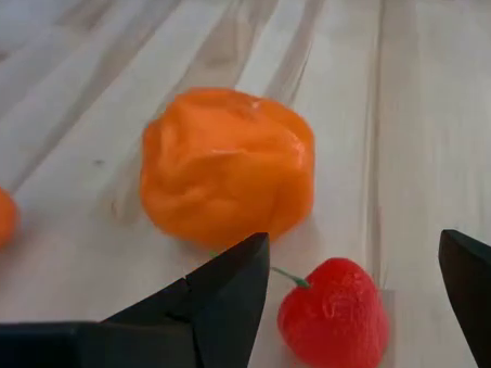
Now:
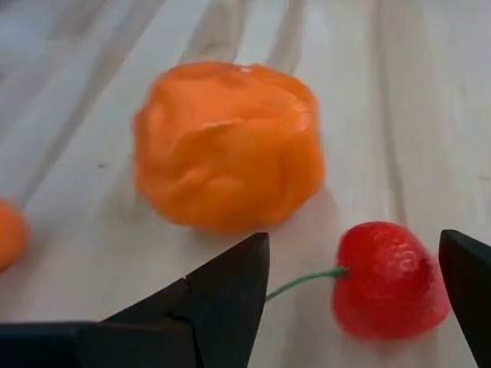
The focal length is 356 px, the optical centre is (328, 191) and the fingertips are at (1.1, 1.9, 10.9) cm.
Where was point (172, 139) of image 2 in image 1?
[181, 159]
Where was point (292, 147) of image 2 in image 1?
[287, 181]
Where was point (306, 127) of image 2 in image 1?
[302, 166]
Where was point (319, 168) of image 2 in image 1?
[308, 203]
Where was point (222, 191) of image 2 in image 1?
[219, 212]
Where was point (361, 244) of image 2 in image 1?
[325, 277]
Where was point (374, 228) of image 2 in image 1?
[340, 264]
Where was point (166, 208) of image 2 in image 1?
[164, 219]
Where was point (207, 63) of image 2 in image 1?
[220, 89]
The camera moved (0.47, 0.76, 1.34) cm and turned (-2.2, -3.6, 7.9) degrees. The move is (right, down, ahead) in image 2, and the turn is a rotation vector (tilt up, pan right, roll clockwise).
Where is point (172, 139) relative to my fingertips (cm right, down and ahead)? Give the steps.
Match in image 1: (181, 159)
Lens distortion: small
Without the rotation = (181, 159) rotated by (2.2, 3.6, -7.9) degrees = (202, 165)
Shift in x = 202 − 172 = 30 px
Pixels from centre = 202 − 328 = -126 px
Depth = (focal length × move right − pixels from centre × move ahead) / shift = (356 × 0.47 − (-126) × 1.34) / 30 = (167.32 − (-168.84)) / 30 = 336.16 / 30 = 11.2 cm
Right of the camera = (x − centre x) × depth / focal length = (172 − 328) × 11.2 / 356 = -4.9 cm
Down from the camera = (y − centre y) × depth / focal length = (139 − 191) × 11.2 / 356 = -1.6 cm
From the fingertips = (right, down, depth) − fingertips = (-4.9, -1.6, 11.2) − (1.1, 1.9, 10.9) = (-6.0, -3.5, 0.3) cm
Would the fingertips close on that exact spot? no
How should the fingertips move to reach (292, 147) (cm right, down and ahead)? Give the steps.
Match in image 1: (287, 181)
Lens distortion: small
Without the rotation = (287, 181) rotated by (2.2, 3.6, -7.9) degrees = (308, 172)
Shift in y = 172 − 147 = 25 px
Pixels from centre = 172 − 191 = -19 px
Depth = (focal length × move down − pixels from centre × move ahead) / shift = (356 × 0.76 − (-19) × 1.34) / 25 = (270.56 − (-25.46)) / 25 = 296.02 / 25 = 11.8 cm
Right of the camera = (x − centre x) × depth / focal length = (292 − 328) × 11.8 / 356 = -1.2 cm
Down from the camera = (y − centre y) × depth / focal length = (147 − 191) × 11.8 / 356 = -1.5 cm
From the fingertips = (right, down, depth) − fingertips = (-1.2, -1.5, 11.8) − (1.1, 1.9, 10.9) = (-2.3, -3.4, 0.9) cm
Would the fingertips close on that exact spot? no
